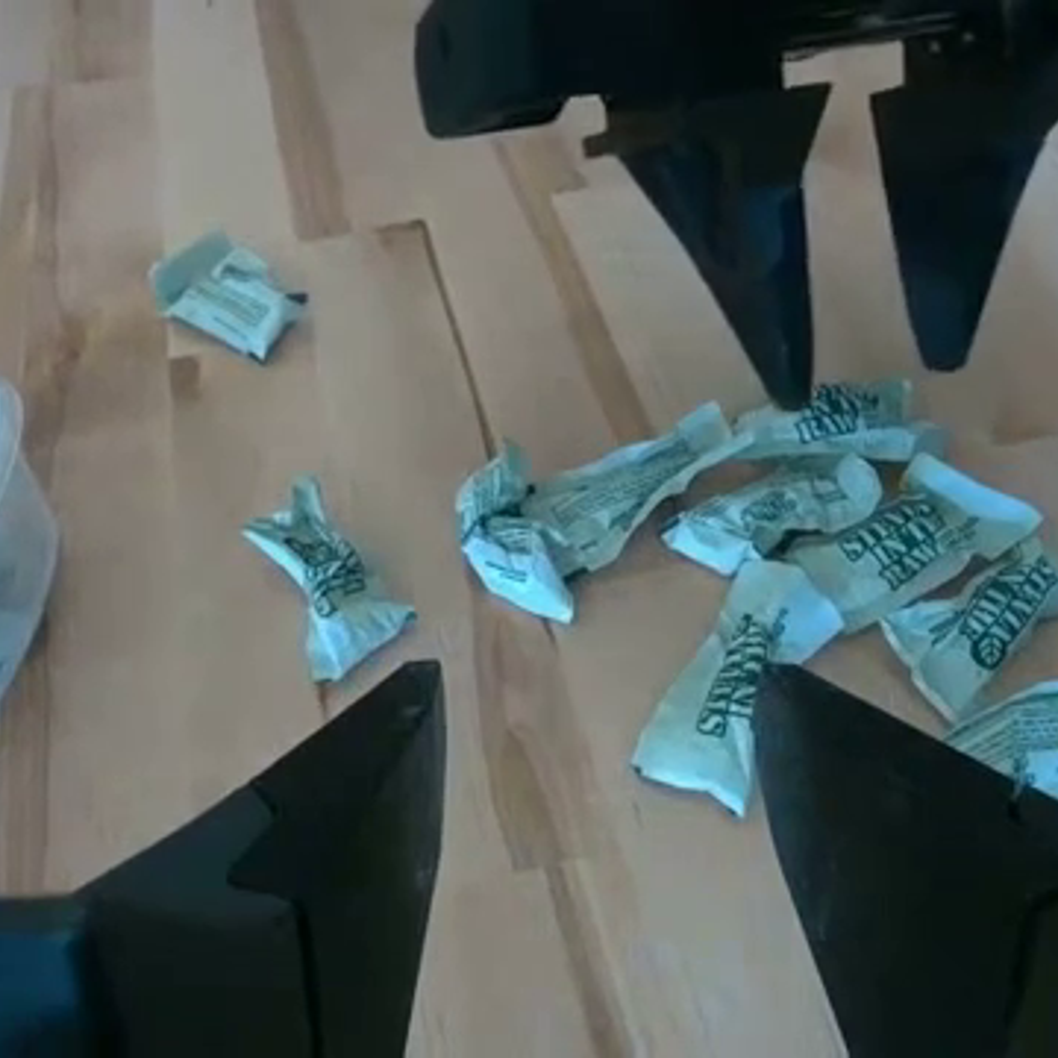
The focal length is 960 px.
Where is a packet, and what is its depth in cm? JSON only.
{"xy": [780, 621], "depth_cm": 21.6}
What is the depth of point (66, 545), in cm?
24.8
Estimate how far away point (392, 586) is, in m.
0.237
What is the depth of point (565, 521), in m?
0.242
